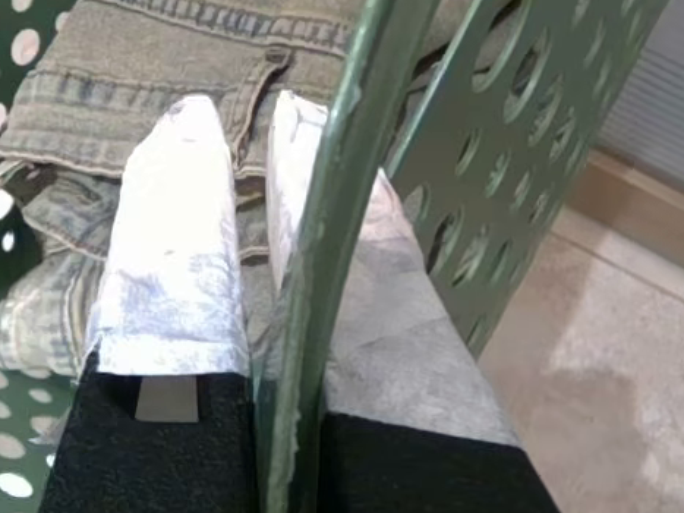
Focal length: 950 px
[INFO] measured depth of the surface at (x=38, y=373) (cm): 37.8
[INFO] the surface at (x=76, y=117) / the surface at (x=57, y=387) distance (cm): 11.2
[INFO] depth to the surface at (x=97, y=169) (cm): 34.9
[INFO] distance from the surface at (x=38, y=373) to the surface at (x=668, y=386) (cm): 47.7
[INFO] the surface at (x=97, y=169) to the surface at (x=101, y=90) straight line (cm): 3.2
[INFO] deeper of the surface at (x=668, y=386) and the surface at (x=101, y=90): surface at (x=668, y=386)
